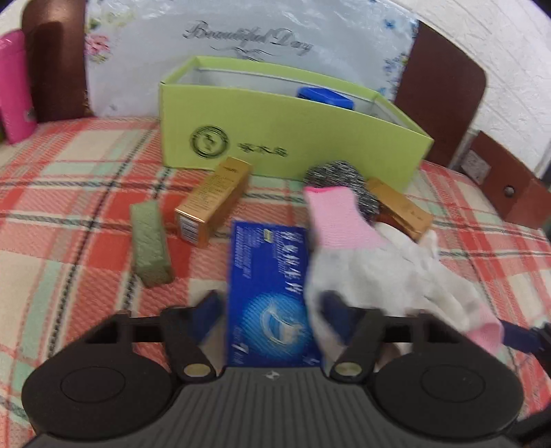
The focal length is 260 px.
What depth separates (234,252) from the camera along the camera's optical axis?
169 millimetres

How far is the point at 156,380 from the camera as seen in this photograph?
53 mm

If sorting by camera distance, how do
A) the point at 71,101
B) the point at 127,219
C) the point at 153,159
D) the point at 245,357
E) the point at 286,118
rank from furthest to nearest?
the point at 71,101
the point at 153,159
the point at 286,118
the point at 127,219
the point at 245,357

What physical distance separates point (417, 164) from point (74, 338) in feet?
1.158

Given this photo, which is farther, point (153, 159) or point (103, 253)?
point (153, 159)

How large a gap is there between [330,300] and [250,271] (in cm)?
5.7

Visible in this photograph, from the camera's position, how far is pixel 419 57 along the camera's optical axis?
28.6 cm

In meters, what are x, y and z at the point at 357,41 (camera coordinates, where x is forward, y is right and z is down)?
(0.275, 0.123, -0.274)

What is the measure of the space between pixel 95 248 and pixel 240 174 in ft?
0.433

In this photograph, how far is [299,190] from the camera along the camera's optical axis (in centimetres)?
25.4

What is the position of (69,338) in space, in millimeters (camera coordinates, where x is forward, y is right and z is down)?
(114, -129, 67)

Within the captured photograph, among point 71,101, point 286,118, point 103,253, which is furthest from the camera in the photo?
point 71,101

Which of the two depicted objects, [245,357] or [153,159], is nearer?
[245,357]

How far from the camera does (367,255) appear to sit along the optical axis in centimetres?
15.7

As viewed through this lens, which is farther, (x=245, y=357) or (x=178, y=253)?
(x=178, y=253)

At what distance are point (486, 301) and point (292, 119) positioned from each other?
292mm

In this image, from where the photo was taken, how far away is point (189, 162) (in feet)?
0.771

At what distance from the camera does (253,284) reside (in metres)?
0.155

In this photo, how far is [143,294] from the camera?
15.2 cm

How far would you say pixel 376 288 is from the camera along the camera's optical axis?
143mm

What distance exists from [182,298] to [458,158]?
591mm

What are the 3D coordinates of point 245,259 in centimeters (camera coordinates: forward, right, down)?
(16.7, -1.8, 1.7)

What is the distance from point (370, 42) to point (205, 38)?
0.232m
